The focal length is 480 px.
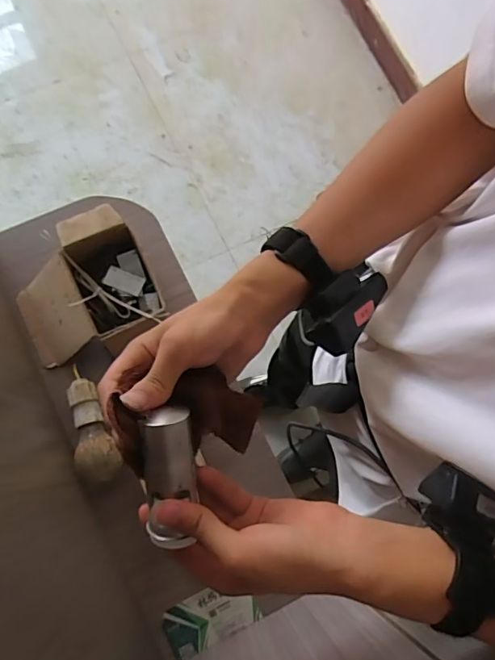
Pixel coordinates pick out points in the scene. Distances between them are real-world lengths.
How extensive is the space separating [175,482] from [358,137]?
1.69 m

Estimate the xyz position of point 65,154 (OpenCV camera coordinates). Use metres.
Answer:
(-0.643, -0.611, 1.713)

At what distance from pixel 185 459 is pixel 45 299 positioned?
0.43m

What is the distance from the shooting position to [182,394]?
329 millimetres

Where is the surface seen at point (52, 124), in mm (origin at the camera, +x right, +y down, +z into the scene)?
(-707, -734, 1768)

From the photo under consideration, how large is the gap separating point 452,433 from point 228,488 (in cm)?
15.5

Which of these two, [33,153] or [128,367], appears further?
[33,153]

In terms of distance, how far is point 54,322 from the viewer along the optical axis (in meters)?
0.64

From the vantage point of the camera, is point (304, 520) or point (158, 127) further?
point (158, 127)

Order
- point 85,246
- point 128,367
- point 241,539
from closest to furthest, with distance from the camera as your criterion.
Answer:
point 241,539 → point 128,367 → point 85,246

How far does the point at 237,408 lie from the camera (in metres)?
0.35

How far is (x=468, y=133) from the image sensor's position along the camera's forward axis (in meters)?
0.38

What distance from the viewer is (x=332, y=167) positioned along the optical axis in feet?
5.63

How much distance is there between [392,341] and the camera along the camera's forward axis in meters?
0.38

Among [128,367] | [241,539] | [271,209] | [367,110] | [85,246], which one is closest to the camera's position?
[241,539]

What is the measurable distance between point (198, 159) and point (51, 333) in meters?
1.25

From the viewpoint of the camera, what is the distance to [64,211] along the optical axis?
71.8cm

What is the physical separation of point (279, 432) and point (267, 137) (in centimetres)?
105.7

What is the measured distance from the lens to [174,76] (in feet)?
6.05

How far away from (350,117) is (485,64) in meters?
1.59

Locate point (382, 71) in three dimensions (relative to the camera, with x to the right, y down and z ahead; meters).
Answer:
(0.498, -0.958, 1.941)

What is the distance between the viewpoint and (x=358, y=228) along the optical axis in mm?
377

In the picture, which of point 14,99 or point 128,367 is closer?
point 128,367
